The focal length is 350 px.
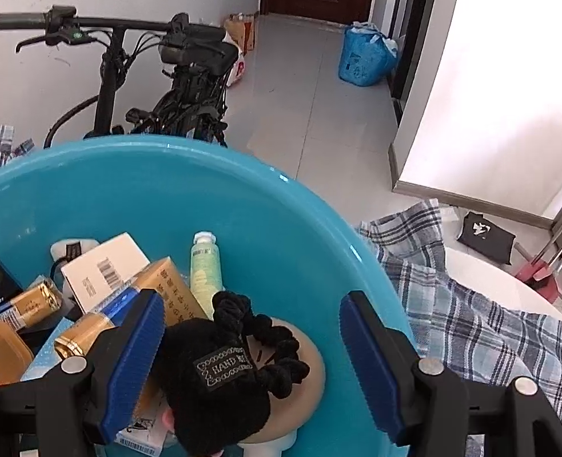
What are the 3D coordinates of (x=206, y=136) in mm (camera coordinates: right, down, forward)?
(-306, -380, 1406)

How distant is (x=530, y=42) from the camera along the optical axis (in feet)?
3.05

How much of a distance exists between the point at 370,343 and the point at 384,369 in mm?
11

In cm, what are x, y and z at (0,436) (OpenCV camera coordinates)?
(-5.9, 4.7, 4.8)

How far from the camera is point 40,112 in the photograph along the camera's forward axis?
2.872 feet

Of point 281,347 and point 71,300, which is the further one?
point 71,300

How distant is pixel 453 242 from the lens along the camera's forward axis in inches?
54.15

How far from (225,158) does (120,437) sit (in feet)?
0.65

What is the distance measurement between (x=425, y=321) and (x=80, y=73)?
1281mm

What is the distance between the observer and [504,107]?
115.5 centimetres

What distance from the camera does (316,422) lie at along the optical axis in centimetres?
18.6

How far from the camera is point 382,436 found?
13.7 centimetres

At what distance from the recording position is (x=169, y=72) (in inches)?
41.56

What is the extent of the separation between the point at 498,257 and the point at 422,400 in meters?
1.54

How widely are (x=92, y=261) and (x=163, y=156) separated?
3.72 inches

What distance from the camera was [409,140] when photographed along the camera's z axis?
1.44 metres

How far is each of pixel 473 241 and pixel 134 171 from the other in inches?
56.94

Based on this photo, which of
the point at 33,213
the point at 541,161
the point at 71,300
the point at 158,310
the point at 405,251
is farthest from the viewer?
the point at 541,161

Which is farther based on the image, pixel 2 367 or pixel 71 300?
pixel 71 300

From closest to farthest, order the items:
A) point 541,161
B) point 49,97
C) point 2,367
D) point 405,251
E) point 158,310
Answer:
point 158,310, point 2,367, point 405,251, point 49,97, point 541,161

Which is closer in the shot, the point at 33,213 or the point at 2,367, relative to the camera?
the point at 2,367

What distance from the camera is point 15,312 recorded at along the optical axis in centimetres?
16.9

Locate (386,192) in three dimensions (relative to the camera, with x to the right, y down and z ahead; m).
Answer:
(0.489, -0.160, 1.567)
